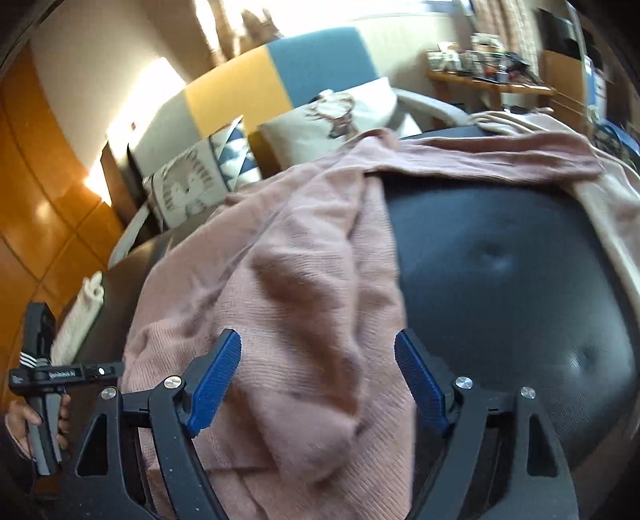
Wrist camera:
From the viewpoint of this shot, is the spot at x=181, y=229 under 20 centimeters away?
no

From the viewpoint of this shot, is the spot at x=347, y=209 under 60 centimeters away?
yes

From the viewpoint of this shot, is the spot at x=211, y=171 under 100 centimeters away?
yes

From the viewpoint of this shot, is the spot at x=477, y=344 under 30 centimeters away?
yes

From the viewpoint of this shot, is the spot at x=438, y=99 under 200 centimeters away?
yes

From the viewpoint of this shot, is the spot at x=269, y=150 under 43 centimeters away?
no

